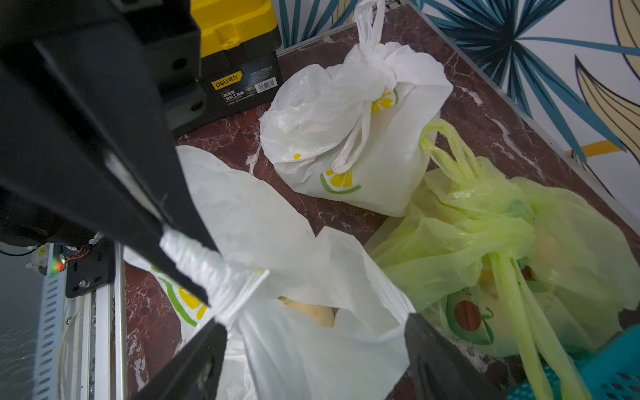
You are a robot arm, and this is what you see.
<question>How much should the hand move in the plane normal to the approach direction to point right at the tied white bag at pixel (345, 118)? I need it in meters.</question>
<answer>right: 0.038m, then up: 0.041m</answer>
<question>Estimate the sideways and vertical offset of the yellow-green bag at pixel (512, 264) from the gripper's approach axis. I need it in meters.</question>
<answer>right: 0.168m, then down: 0.047m</answer>
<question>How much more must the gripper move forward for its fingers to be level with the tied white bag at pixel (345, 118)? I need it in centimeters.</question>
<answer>around 24.8cm</answer>
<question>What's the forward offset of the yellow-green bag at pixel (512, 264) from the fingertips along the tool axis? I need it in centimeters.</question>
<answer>around 8.7cm</answer>
